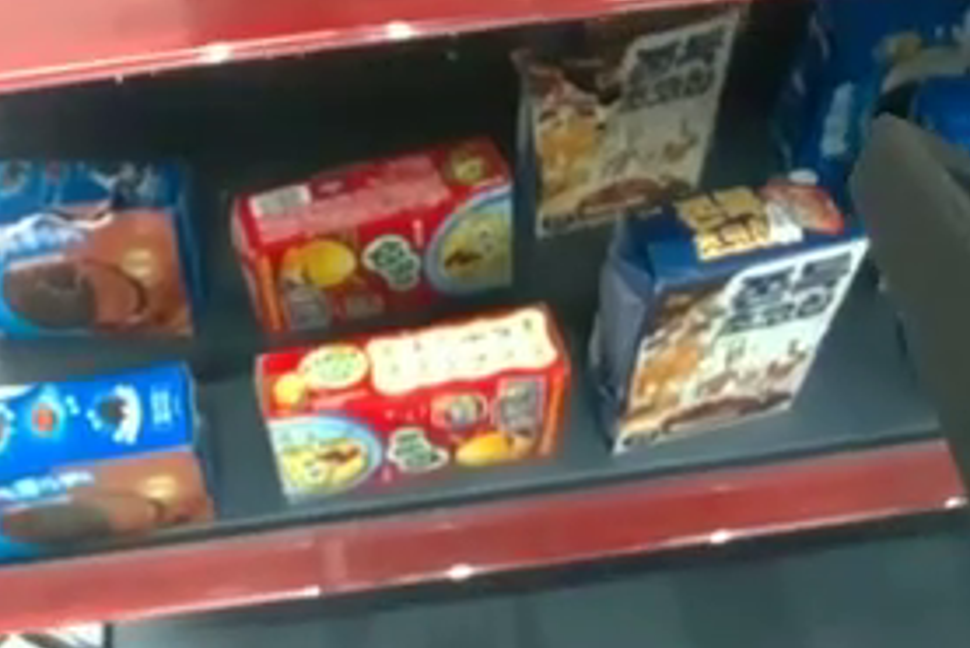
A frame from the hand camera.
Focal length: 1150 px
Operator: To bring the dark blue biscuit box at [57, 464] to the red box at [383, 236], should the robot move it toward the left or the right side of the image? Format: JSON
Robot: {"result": "right"}
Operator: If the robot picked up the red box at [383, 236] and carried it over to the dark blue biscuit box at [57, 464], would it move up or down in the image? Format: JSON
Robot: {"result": "down"}
